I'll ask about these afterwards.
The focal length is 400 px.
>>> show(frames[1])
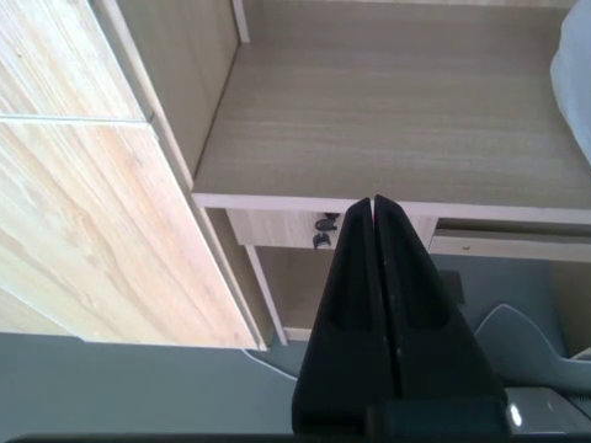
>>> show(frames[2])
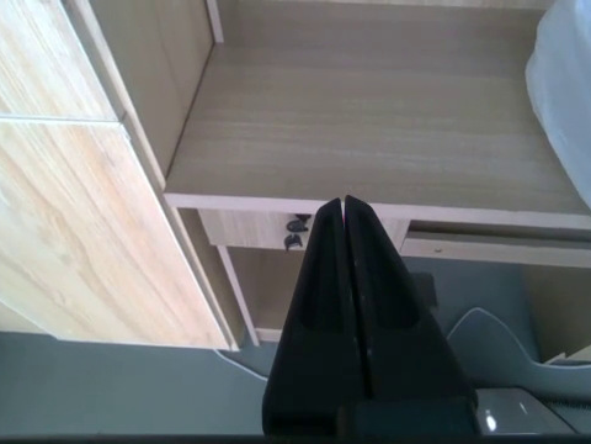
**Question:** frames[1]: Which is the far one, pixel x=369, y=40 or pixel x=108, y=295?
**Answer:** pixel x=108, y=295

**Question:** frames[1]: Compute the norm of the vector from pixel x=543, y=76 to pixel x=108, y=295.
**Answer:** roughly 33.9 inches

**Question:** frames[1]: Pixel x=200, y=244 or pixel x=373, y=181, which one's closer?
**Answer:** pixel x=373, y=181

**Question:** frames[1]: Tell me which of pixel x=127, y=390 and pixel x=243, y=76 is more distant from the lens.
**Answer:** pixel x=127, y=390

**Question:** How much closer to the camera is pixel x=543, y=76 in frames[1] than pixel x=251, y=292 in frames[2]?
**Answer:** 12.6 inches

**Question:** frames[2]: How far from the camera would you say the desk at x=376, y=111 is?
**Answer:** roughly 23.2 inches

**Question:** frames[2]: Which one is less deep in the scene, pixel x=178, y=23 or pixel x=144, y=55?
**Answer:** pixel x=144, y=55

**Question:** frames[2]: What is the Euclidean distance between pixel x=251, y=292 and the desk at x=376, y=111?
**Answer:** roughly 20.4 inches

